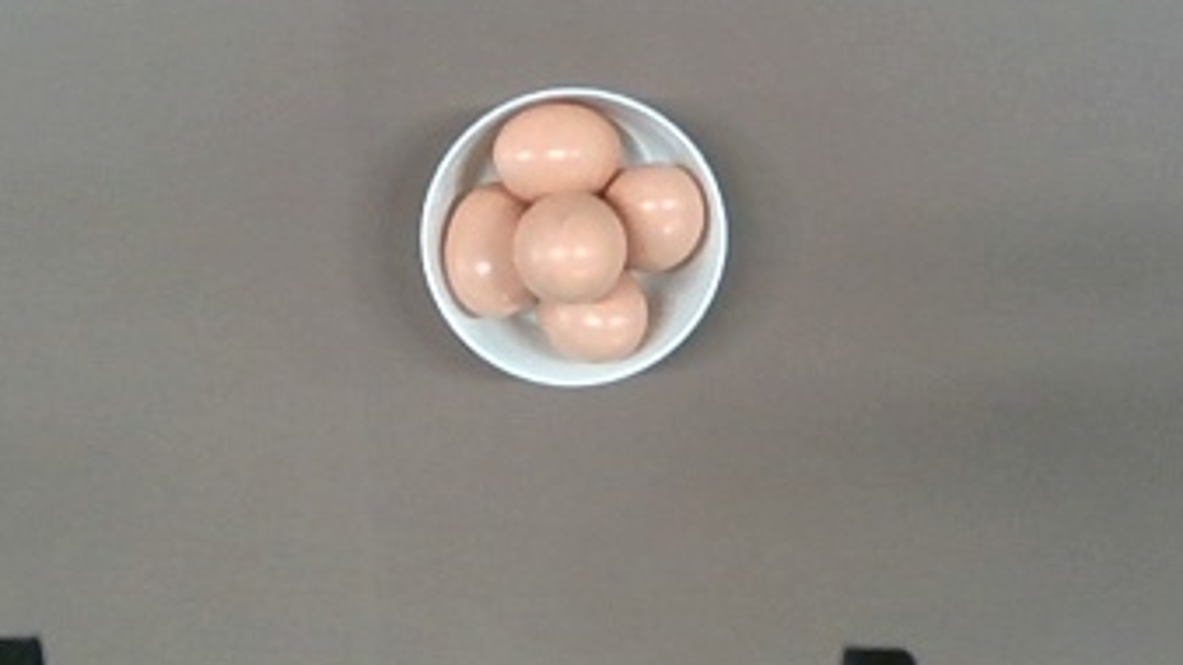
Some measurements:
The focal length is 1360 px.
The brown egg at (572,246) is roughly 4.3 cm across.
In camera coordinates, the white bowl has a depth of 54.4 cm.
